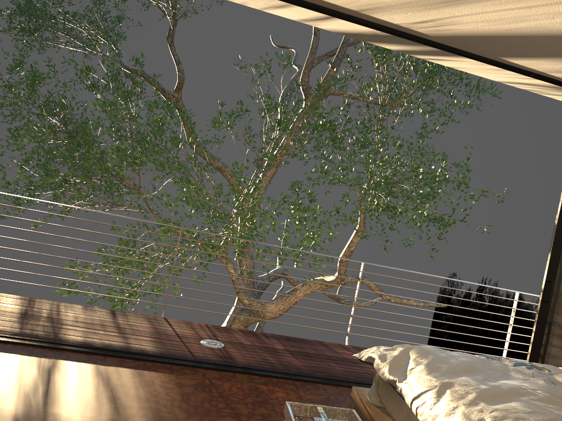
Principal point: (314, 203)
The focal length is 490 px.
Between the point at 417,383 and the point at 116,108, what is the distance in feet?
27.1

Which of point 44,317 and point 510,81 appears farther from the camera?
point 510,81

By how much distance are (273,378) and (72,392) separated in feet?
4.07

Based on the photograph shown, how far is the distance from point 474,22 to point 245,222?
5446 millimetres

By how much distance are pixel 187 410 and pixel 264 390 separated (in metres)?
0.59

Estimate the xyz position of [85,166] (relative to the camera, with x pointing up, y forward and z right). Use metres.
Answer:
(0.58, 7.61, -3.59)

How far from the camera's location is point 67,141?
9081 mm

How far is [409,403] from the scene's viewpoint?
6.83ft

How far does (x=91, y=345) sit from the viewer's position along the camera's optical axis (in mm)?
3101

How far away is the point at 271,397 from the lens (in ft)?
9.55

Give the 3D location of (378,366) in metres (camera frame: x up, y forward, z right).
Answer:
(-0.80, 2.39, 0.31)

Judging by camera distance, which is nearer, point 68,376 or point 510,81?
point 68,376

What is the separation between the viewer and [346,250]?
9761 mm

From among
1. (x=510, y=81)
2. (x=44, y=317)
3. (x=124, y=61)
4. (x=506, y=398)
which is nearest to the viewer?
(x=506, y=398)

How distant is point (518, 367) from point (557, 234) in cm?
160

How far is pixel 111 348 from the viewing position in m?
3.13

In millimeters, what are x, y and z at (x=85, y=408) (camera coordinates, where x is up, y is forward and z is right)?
(-984, 2321, -1100)

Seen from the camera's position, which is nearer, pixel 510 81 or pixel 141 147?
pixel 510 81

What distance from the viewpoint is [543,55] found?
3.06m

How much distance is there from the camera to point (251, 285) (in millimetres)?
12254

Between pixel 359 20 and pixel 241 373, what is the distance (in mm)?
2491

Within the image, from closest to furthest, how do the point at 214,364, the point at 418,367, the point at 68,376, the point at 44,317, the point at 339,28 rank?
the point at 418,367
the point at 68,376
the point at 214,364
the point at 44,317
the point at 339,28

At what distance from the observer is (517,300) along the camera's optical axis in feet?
15.8
